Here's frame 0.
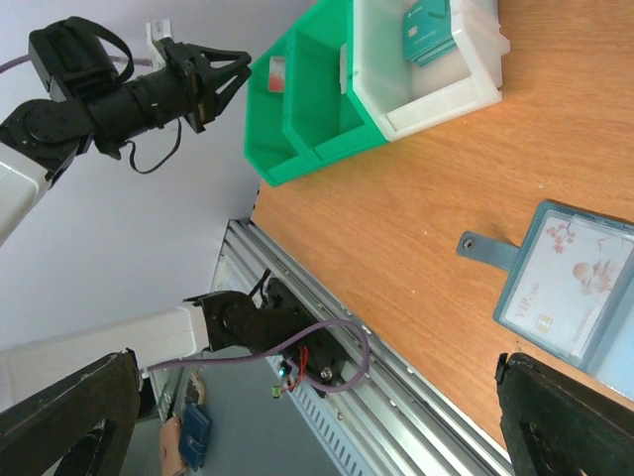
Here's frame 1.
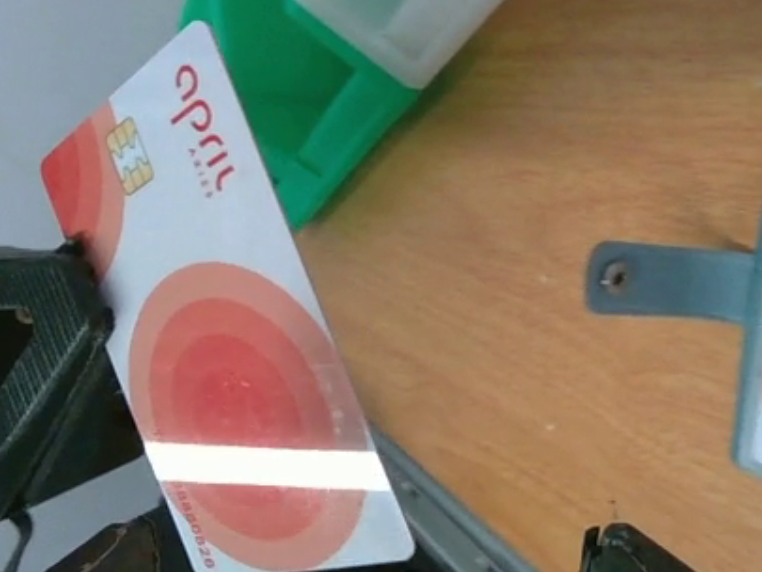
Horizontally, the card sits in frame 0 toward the right.
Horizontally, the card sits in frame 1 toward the left.
